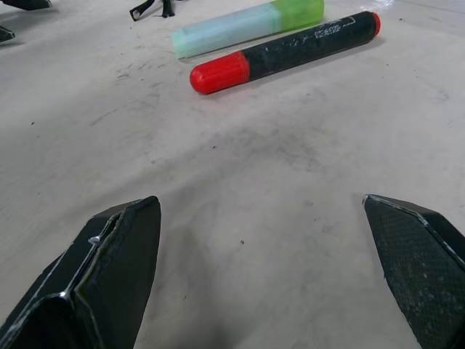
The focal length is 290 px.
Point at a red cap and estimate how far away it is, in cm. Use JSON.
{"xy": [227, 72], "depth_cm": 15.4}
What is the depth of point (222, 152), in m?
0.133
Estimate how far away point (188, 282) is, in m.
0.094
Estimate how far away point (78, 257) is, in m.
0.061
